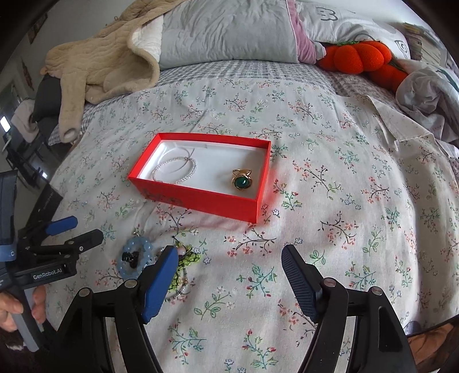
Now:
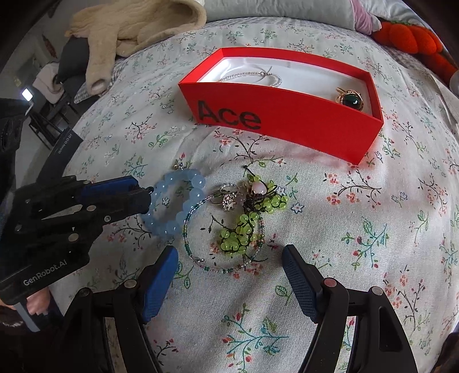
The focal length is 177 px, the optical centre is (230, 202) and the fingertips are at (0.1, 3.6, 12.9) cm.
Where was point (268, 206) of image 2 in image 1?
[186, 262]
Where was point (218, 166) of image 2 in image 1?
[158, 236]
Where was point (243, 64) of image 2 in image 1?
[174, 146]
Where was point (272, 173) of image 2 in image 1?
[190, 239]
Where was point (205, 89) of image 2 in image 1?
[144, 183]
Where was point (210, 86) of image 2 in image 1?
[147, 182]
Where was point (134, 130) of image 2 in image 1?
[103, 200]
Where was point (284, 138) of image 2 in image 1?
[201, 210]
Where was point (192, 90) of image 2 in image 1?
[137, 182]
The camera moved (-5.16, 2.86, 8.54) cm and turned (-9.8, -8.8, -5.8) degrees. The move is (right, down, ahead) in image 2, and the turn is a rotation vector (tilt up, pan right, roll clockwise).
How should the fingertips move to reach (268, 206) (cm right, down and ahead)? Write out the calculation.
Match in image 1: (186, 262)
Lens distortion: too large to triangulate
Estimated depth ≈ 12.1 cm
Right of the camera = (x − centre x) × depth ÷ focal length = (268 − 230) × 12.1 ÷ 177 = 2.6 cm
Down from the camera = (y − centre y) × depth ÷ focal length = (206 − 202) × 12.1 ÷ 177 = 0.3 cm
Offset = (right, down, depth) − fingertips = (2.6, 0.3, 12.1) − (0.1, 3.6, 12.9) = (2.5, -3.3, -0.8) cm
Between the fingers? no
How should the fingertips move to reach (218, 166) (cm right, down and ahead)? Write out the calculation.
Match in image 1: (158, 236)
Lens distortion: too large to triangulate
Estimated depth ≈ 15.1 cm
Right of the camera = (x − centre x) × depth ÷ focal length = (218 − 230) × 15.1 ÷ 177 = -1.0 cm
Down from the camera = (y − centre y) × depth ÷ focal length = (166 − 202) × 15.1 ÷ 177 = -3.1 cm
Offset = (right, down, depth) − fingertips = (-1.0, -3.1, 15.1) − (0.1, 3.6, 12.9) = (-1.1, -6.7, 2.2) cm
Between the fingers? no
